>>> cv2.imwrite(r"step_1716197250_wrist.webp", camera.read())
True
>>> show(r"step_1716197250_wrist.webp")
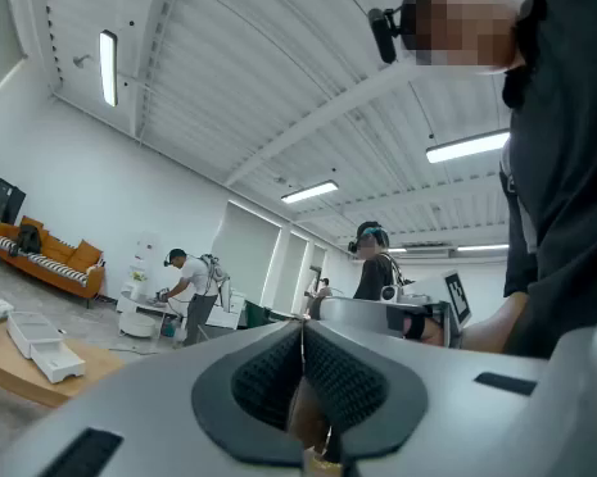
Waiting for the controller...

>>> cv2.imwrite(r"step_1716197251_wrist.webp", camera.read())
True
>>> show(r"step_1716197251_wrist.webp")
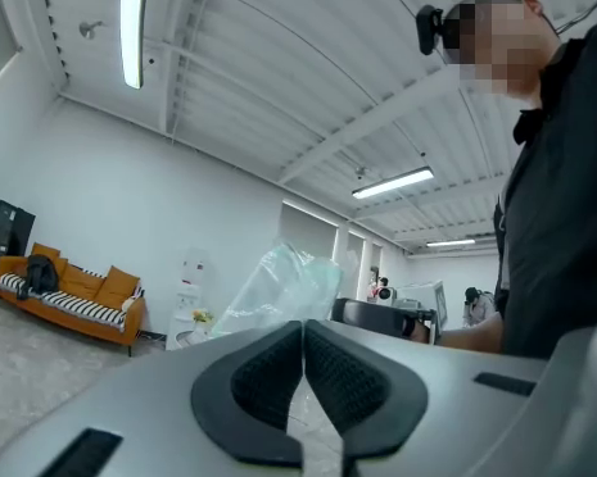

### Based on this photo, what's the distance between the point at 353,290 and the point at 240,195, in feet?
11.2 feet

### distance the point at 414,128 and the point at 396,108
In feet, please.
1.7 feet

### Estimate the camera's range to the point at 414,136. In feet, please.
6.1 feet

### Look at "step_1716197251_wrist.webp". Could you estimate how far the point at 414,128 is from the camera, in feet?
5.8 feet

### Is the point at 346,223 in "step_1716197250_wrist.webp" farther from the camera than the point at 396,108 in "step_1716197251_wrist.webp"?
Yep

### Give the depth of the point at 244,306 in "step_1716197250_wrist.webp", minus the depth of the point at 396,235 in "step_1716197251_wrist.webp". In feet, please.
-3.7 feet

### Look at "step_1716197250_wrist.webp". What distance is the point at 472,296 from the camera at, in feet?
12.0 feet

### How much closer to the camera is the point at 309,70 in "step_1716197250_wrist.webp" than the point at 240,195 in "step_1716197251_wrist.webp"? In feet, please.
5.1 feet

